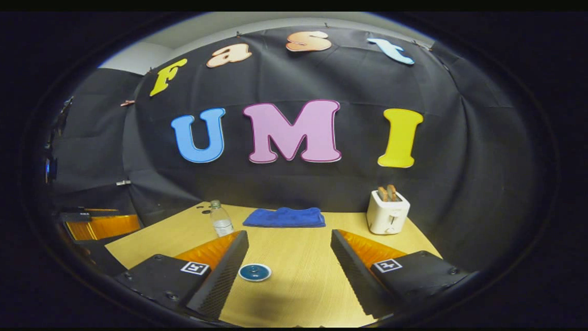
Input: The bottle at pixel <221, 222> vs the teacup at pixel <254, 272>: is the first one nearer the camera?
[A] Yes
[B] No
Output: B
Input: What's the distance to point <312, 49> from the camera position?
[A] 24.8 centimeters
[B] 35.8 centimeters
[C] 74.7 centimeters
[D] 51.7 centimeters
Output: D
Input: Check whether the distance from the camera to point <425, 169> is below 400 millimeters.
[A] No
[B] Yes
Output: A
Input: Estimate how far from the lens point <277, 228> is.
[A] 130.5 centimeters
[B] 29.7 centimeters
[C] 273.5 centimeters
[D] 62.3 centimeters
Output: D
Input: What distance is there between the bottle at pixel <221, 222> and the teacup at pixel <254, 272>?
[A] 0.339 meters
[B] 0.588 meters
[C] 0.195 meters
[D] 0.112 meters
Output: C
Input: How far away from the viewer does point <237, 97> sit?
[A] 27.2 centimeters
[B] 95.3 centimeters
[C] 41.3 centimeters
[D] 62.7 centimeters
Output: D
